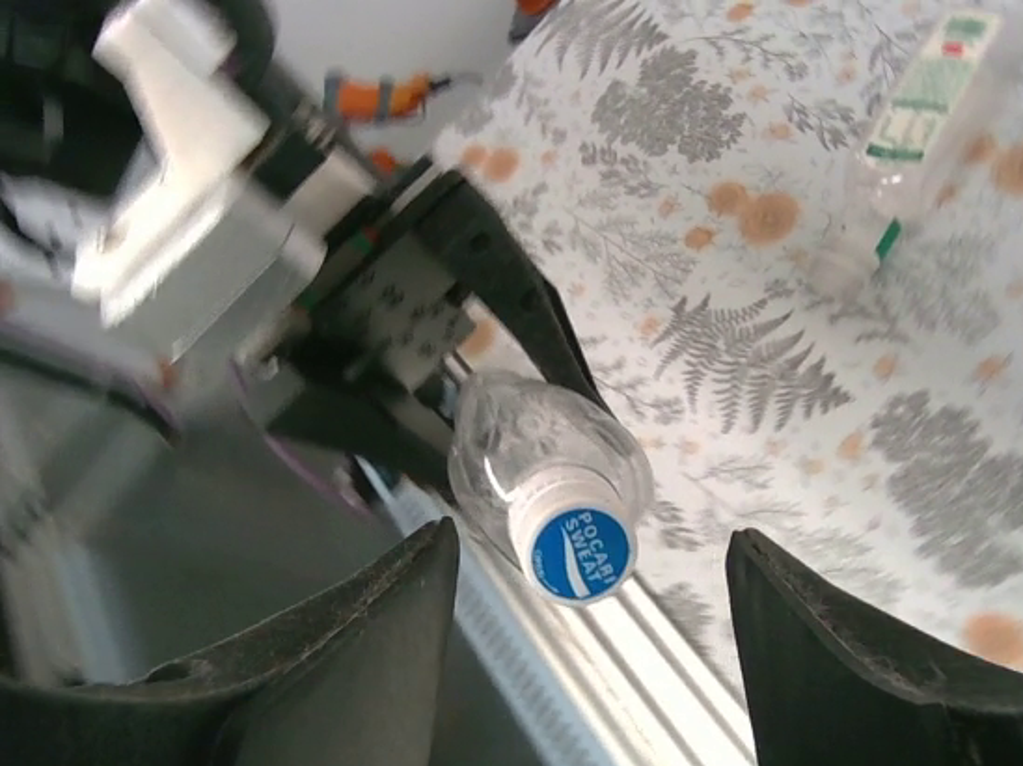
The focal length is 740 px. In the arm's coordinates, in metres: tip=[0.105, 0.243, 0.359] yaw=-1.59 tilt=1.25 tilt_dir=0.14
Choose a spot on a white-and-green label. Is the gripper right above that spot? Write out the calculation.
White-and-green label: pixel (927, 94)
Spot straight below the gripper: (841, 651)
Offset right in the picture ≈ 0.098 m
Offset up in the picture ≈ 0.336 m
Picture right, in the arm's axes = (cos(yaw), sin(yaw)) = (cos(-1.59), sin(-1.59)) = (-0.019, -1.000)
Picture up, in the arm's axes = (-sin(yaw), cos(yaw)) = (1.000, -0.019)
Move = offset right · picture right + offset up · picture up = 0.098 · (-0.019, -1.000) + 0.336 · (1.000, -0.019) = (0.334, -0.104) m
Target = tip + move = (0.105, 0.243) + (0.334, -0.104) = (0.439, 0.139) m
Distance to move = √(0.334² + (-0.104)²) = 0.350 m
Lined up (within 0.02 m)? 0.350 ≥ 0.02, so no
